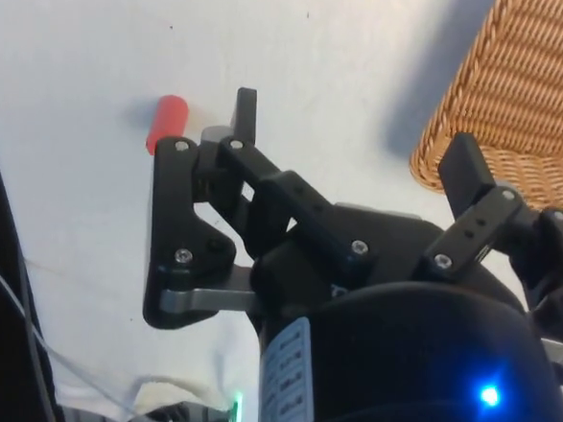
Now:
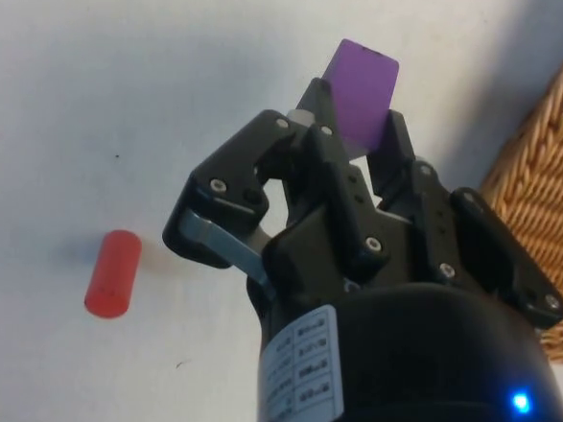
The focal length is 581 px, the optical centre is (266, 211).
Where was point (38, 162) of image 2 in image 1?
[110, 33]
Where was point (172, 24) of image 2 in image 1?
out of view
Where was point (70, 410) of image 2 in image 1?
[127, 262]
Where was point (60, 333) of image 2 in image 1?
[122, 189]
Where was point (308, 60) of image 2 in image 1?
out of view
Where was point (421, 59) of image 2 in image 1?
out of view
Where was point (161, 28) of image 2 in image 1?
out of view
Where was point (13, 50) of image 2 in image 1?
out of view
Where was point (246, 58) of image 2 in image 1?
out of view
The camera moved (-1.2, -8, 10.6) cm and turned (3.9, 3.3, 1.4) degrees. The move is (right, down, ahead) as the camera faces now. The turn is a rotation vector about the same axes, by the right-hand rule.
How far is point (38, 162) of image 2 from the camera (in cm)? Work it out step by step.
Match in image 1: (110, 33)
Lens distortion: small
Corrected for the turn = (110, 33) rotated by (-3.9, -3.3, -1.4) degrees = (73, 77)
Parallax in y = 77 - 162 = -85 px
Pixels from centre = 77 - 211 = -134 px
Depth = (focal length * move down - pixels from centre * move ahead) / parallax = (581 * (-8) - (-134) * 10.6) / (-85) = (-4648 - (-1420.4)) / (-85) = -3227.6 / (-85) = 38.0 cm
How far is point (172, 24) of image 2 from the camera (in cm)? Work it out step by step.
Match in image 1: out of view, so can't triangulate
Estimated depth: about 33.1 cm
